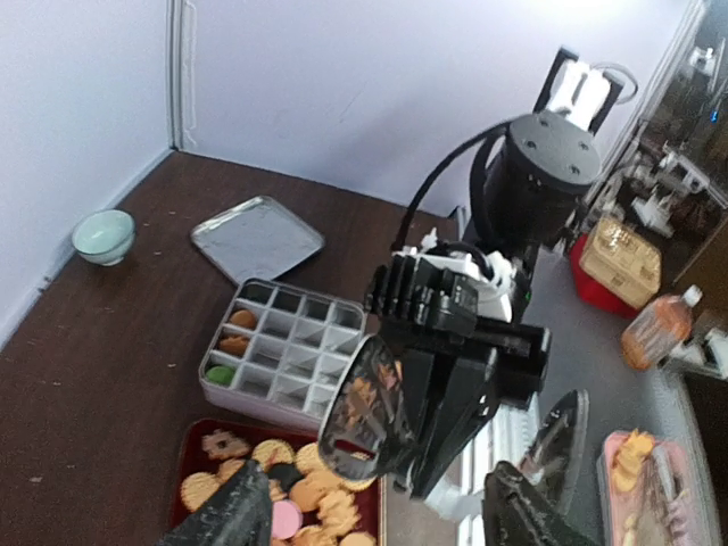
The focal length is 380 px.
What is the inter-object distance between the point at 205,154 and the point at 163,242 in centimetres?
38.7

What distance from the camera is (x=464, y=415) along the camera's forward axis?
0.611 feet

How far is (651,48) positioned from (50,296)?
1.21 metres

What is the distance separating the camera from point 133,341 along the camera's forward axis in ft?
1.55

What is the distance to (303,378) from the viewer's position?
44.7cm

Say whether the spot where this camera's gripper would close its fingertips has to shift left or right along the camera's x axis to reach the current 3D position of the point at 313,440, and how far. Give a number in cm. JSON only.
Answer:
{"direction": "left", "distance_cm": 7.5}

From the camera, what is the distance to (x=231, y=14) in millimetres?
627

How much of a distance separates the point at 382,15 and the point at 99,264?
67.7 cm

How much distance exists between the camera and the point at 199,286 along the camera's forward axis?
56.8cm

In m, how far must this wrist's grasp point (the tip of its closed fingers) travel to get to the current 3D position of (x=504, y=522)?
0.04

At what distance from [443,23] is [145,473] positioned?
0.86 m

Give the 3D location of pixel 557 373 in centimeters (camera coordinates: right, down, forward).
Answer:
(31.7, 15.3, 59.6)

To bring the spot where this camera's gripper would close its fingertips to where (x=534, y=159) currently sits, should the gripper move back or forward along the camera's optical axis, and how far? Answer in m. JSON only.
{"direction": "forward", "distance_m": 0.077}

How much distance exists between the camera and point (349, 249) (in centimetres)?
69.7

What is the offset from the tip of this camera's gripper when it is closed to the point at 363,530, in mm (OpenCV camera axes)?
(-13, 226, 281)

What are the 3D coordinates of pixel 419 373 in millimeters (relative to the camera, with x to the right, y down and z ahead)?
(24, 47, 196)

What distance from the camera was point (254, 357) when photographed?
0.47m

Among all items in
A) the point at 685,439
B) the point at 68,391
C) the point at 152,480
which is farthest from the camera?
the point at 685,439

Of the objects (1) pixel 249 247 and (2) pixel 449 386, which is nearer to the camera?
(2) pixel 449 386

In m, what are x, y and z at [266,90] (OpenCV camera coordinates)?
(-0.237, -0.431, 0.752)

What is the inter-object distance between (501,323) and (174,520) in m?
0.39

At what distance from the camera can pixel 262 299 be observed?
1.774 feet

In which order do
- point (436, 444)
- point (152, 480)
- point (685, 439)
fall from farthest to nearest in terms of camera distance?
point (685, 439) → point (152, 480) → point (436, 444)

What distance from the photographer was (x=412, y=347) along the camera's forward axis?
20.3 cm

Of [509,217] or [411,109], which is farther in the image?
[411,109]

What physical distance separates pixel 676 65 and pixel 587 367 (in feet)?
2.14

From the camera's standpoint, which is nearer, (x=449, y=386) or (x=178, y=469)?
(x=449, y=386)
